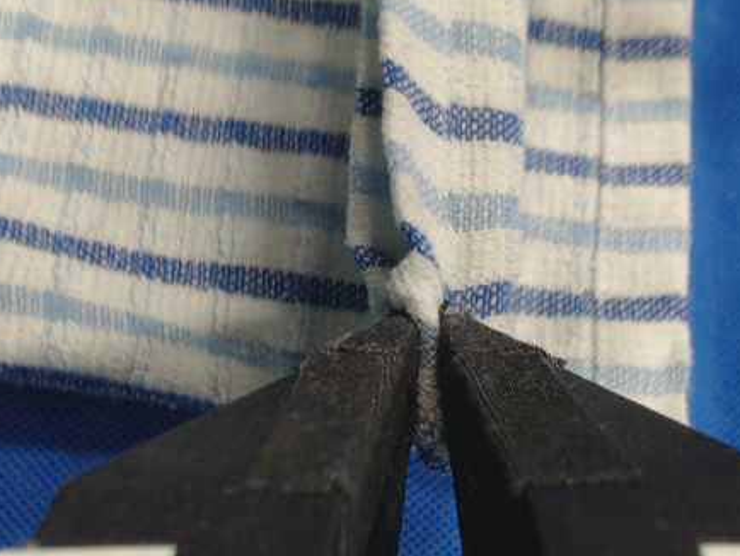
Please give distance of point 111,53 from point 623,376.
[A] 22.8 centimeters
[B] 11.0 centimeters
B
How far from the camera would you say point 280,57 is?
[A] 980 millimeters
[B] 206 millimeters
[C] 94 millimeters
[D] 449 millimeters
B
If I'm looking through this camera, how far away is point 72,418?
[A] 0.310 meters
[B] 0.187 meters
B
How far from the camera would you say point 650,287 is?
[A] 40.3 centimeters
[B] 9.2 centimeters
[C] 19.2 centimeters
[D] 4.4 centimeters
C
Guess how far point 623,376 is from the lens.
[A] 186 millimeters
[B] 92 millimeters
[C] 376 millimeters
A
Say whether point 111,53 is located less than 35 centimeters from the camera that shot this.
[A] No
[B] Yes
B
